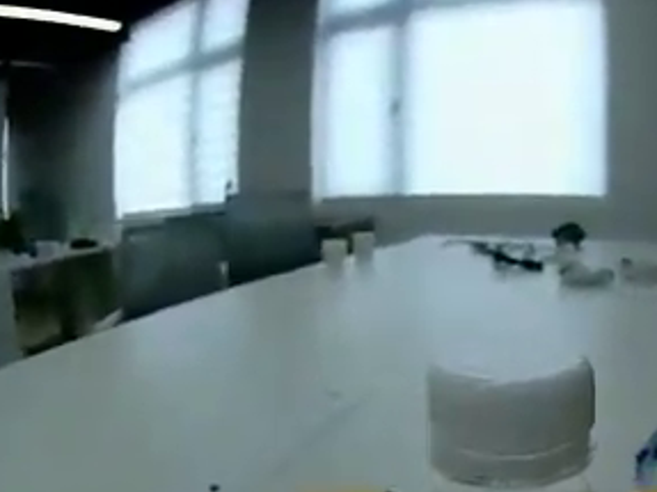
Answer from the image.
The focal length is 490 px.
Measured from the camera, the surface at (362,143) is 2.89 m away.
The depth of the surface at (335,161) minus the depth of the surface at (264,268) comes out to 0.62 m.
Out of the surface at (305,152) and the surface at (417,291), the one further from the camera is the surface at (305,152).
